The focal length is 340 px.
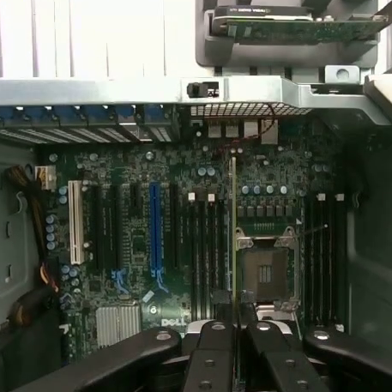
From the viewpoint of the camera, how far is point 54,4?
0.377m

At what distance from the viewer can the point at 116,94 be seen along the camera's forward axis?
0.210m

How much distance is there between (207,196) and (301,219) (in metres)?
0.107

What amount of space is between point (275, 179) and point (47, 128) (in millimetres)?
224

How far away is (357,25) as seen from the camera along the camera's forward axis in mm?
300

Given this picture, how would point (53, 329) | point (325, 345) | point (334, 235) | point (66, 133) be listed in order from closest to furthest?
point (325, 345), point (66, 133), point (53, 329), point (334, 235)

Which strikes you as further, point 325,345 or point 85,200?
point 85,200

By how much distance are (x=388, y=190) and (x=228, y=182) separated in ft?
0.509

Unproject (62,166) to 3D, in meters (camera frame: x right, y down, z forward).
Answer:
(-0.140, -0.031, 0.363)

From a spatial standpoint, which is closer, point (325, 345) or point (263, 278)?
point (325, 345)

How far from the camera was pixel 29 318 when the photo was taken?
0.300 metres

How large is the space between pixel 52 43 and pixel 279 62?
9.87 inches

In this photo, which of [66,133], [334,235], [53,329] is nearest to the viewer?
[66,133]

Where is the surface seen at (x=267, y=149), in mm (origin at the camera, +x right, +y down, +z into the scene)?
(77, -50, 361)

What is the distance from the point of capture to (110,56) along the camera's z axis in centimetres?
37.7

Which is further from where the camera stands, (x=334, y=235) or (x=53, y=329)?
(x=334, y=235)

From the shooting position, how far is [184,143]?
1.189 ft

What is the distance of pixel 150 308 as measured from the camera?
367 millimetres

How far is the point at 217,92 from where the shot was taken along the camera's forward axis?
0.692 ft

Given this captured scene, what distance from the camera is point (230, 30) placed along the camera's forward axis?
31.7 cm

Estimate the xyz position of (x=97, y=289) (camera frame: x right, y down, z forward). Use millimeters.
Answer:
(-105, 100, 367)

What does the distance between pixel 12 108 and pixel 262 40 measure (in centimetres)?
23.7
